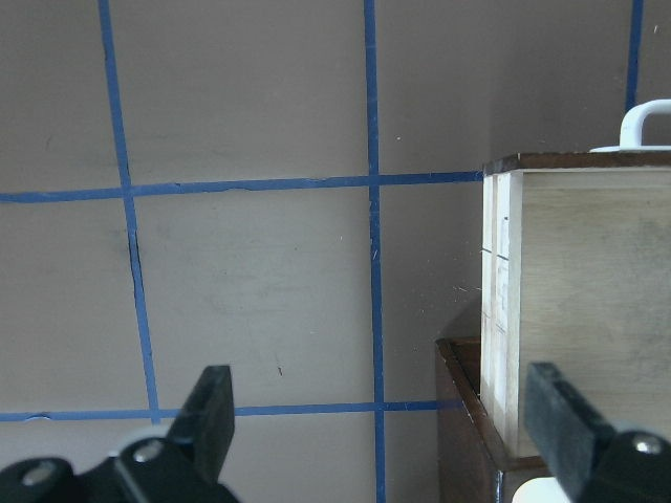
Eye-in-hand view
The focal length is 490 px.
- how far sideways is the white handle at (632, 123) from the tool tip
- right 17.2cm
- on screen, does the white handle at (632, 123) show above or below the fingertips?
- above
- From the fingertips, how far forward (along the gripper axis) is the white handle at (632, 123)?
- 18.4cm
